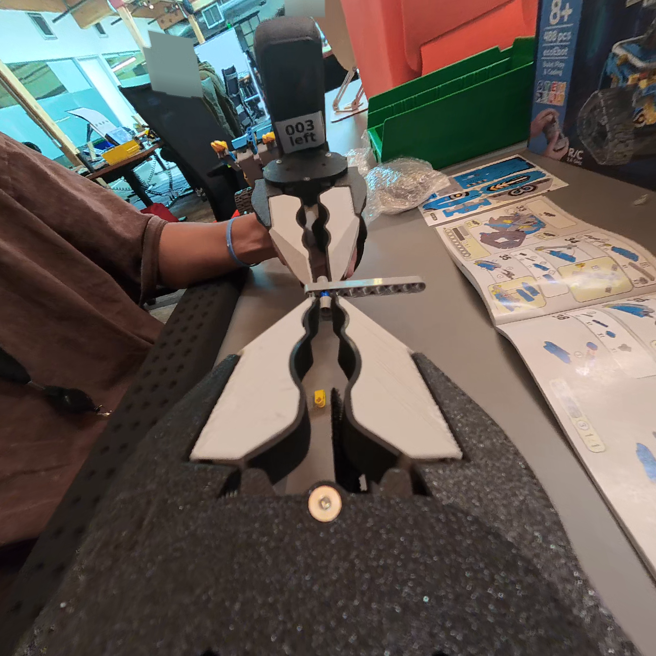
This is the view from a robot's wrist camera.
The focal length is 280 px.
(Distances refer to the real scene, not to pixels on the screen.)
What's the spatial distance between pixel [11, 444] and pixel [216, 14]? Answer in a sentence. The segment joining pixel [11, 444] and pixel [216, 14] has a length of 7067 mm.
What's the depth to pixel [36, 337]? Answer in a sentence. Looking through the camera, pixel [36, 337] is about 283 mm away.
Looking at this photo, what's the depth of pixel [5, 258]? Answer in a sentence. Looking through the camera, pixel [5, 258] is about 265 mm away.
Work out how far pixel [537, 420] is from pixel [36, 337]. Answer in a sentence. The segment joining pixel [537, 420] and pixel [36, 337] has a length of 455 mm.
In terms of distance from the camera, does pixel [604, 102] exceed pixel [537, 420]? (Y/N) Y
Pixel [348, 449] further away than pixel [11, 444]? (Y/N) N
